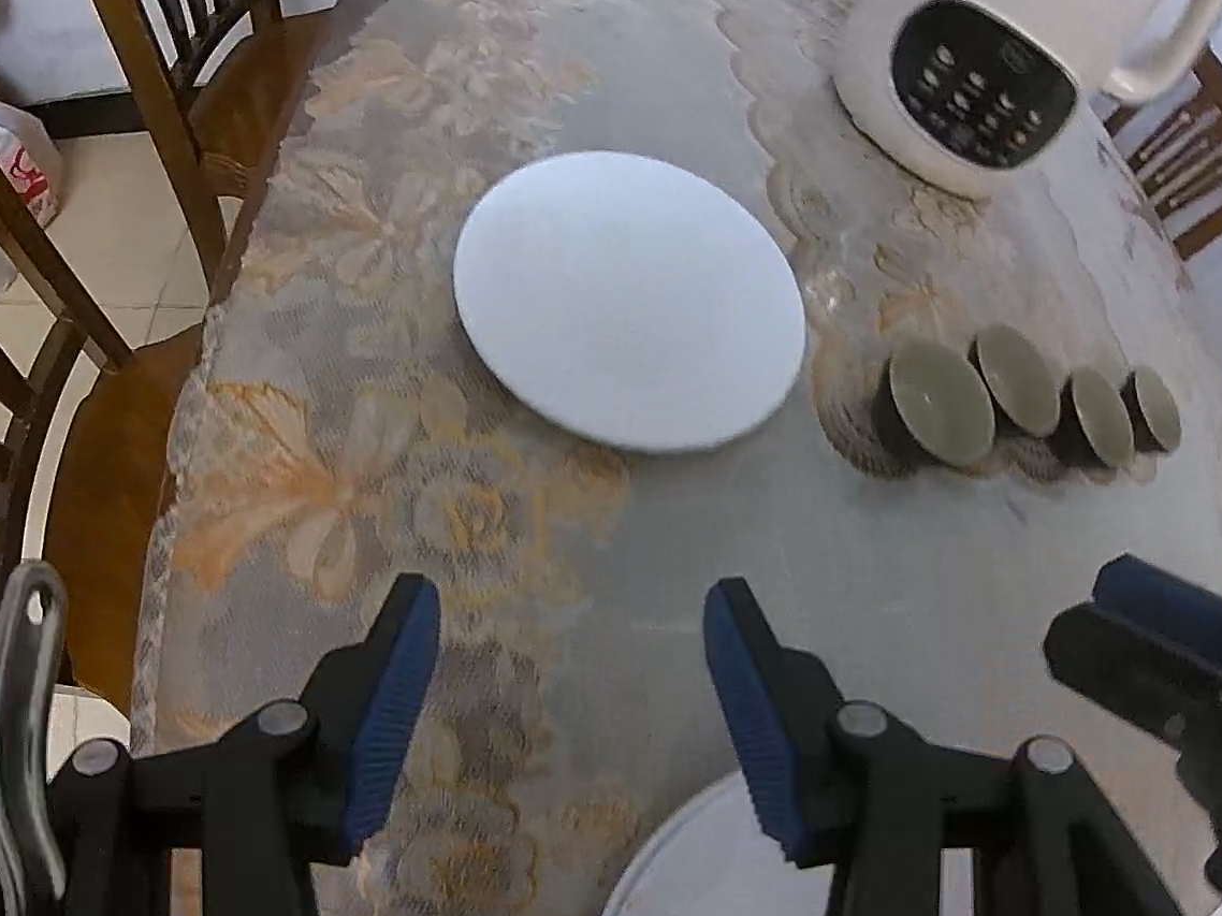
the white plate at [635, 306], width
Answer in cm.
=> 14.8
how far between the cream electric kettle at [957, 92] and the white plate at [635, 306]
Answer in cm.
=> 23.4
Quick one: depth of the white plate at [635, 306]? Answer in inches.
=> 10.8
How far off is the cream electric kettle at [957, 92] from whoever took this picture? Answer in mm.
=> 289
